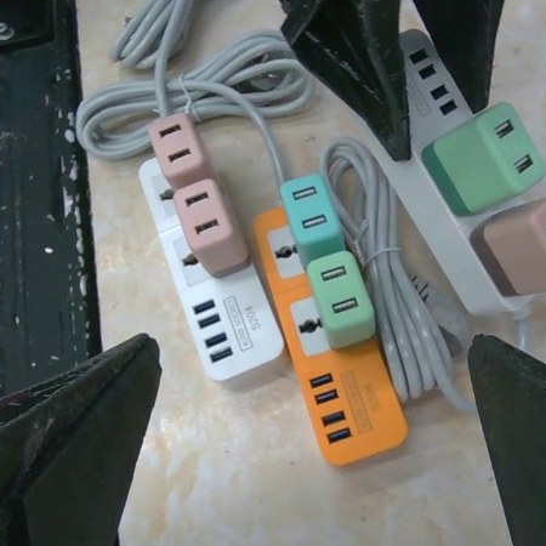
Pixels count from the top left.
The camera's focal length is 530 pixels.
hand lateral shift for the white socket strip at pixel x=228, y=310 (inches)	2.2 to the left
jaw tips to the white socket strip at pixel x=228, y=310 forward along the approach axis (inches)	4.1
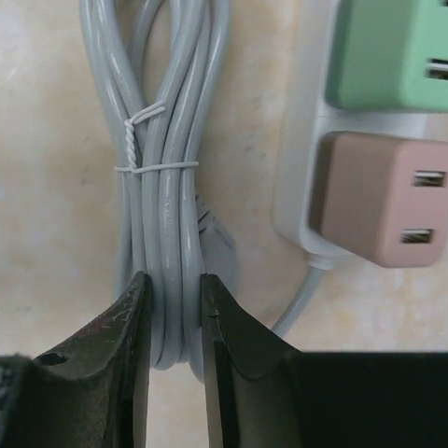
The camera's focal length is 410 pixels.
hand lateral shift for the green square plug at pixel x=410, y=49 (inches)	2.5 to the right
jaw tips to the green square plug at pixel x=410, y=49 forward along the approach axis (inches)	1.0
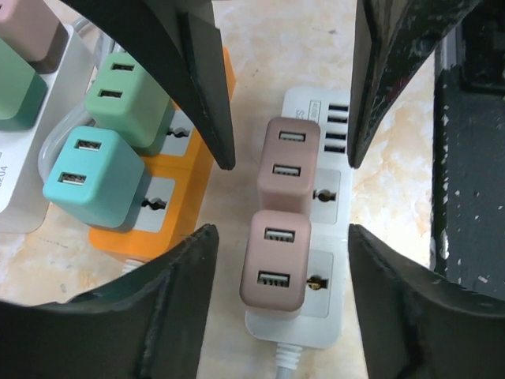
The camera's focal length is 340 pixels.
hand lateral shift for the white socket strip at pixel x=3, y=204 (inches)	6.5 to the left
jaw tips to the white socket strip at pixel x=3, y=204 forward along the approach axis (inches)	1.6
